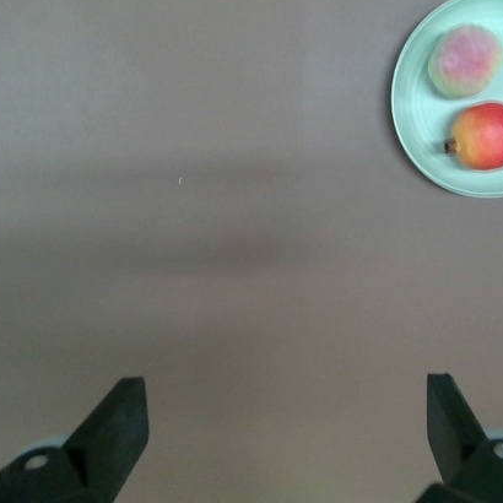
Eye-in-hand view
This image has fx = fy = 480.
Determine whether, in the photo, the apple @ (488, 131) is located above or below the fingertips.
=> above
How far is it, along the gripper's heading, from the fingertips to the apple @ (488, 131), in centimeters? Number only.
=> 34
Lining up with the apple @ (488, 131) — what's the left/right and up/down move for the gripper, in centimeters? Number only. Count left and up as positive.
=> -19, 10
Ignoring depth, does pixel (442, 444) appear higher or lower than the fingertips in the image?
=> lower
